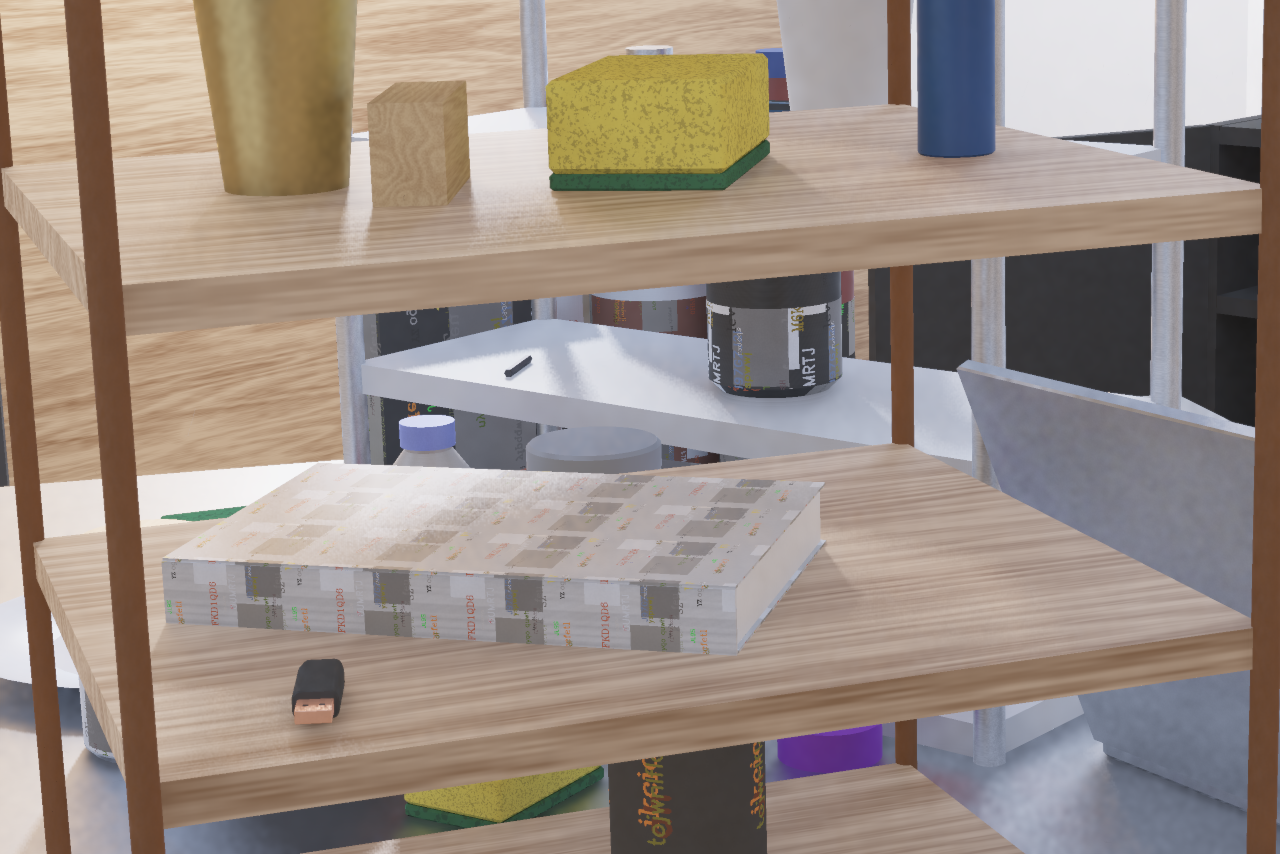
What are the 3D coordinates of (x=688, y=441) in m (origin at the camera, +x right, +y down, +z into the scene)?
(0.025, 0.008, 1.401)

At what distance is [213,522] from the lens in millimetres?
1133

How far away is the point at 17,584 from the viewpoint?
1673 millimetres

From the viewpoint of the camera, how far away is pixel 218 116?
0.971 meters

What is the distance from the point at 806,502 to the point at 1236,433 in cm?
18.4

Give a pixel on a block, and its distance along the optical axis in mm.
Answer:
(418, 143), 928 mm

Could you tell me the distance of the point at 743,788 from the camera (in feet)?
3.618

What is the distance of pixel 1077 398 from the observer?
3.803 feet

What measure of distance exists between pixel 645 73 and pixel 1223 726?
445 mm

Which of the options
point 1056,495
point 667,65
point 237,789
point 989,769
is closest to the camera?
point 237,789

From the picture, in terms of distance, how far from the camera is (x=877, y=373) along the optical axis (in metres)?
1.487

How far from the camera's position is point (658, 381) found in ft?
4.872

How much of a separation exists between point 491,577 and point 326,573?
6.3cm

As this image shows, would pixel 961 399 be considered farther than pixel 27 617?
Yes

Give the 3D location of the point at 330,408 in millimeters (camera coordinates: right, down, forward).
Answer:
(-504, -30, 4368)

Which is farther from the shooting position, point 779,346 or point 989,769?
point 779,346

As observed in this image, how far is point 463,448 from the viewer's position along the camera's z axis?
5.648 ft

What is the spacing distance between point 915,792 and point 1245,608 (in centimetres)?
18.2
